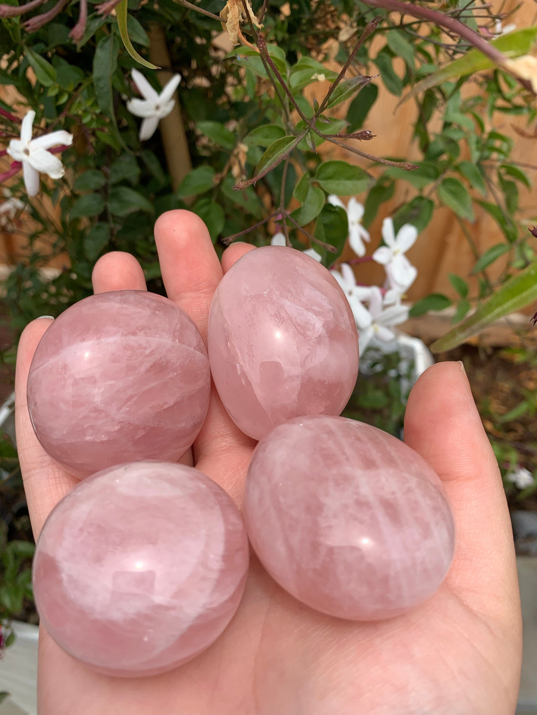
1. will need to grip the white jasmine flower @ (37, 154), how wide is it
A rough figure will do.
0.03 m
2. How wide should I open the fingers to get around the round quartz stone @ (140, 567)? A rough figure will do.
0.05 m
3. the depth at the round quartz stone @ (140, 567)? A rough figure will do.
0.18 m
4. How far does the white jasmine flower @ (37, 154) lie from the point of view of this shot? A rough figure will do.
0.22 m
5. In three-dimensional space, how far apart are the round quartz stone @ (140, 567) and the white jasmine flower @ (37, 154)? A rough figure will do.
0.13 m
